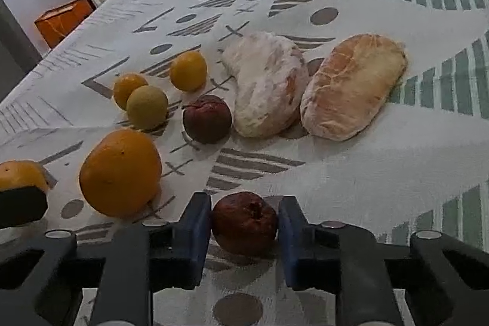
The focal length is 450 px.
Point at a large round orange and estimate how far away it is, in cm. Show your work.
Location: (120, 176)
Endpoints: (95, 147), (149, 201)
Span in pixels = √((149 - 95)² + (201 - 147)²) = 76 px
Actual span ≈ 3.6 cm
Distance = focal length × actual span / span in pixels = 450 × 3.6 / 76 = 21.3 cm
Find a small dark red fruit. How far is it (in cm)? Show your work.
Location: (242, 219)
Endpoints: (244, 191), (244, 255)
Span in pixels = 255 - 191 = 64 px
Actual span ≈ 2.0 cm
Distance = focal length × actual span / span in pixels = 450 × 2.0 / 64 = 14.1 cm
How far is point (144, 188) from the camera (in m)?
0.20
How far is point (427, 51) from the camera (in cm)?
21.4
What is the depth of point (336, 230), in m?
0.10
